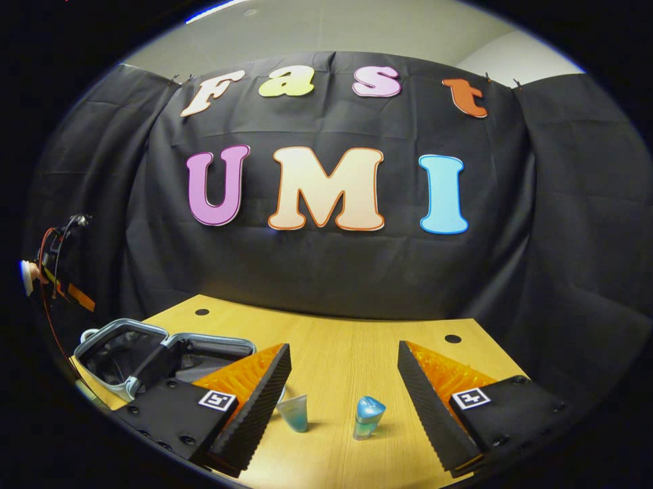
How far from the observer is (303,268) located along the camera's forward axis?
70.0 cm

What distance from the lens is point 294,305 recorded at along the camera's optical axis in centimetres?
73.0

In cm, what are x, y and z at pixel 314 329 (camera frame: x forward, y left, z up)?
(63.5, 4.2, -30.4)

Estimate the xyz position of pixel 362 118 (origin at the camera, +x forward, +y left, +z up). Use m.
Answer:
(0.669, -0.118, 0.532)

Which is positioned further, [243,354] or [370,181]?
[370,181]

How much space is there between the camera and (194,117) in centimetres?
66.4

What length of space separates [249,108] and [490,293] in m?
1.257

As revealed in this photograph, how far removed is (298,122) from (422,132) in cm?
45.9

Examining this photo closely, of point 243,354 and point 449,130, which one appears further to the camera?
point 449,130

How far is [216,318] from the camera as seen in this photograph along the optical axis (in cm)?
64.9

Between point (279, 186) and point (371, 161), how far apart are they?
0.319 m

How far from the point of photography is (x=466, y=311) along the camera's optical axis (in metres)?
0.665

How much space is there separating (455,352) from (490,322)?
365 mm

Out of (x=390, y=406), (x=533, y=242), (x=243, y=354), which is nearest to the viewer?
(x=390, y=406)

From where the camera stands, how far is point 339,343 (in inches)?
22.10

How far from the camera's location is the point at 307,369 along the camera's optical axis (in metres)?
0.441

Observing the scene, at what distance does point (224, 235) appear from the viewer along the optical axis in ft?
2.335

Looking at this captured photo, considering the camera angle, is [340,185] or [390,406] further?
[340,185]

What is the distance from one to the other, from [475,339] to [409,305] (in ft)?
0.892

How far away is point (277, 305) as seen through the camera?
741mm

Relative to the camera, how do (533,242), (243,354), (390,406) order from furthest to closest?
(533,242) → (243,354) → (390,406)

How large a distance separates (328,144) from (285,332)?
71.5 centimetres

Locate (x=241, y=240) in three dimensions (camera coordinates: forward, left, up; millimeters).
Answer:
(707, 292, 16)
